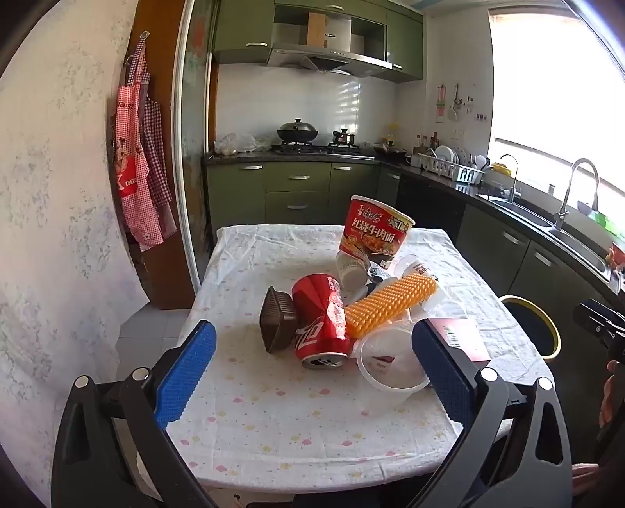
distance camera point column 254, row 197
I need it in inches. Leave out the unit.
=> 62.4
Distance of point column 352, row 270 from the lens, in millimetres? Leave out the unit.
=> 393
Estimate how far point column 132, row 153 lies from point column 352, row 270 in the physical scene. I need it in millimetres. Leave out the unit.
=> 1002
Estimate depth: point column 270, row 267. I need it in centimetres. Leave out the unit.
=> 46.2
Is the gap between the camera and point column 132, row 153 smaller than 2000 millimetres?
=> Yes
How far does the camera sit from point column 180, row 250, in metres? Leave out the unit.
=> 1.067
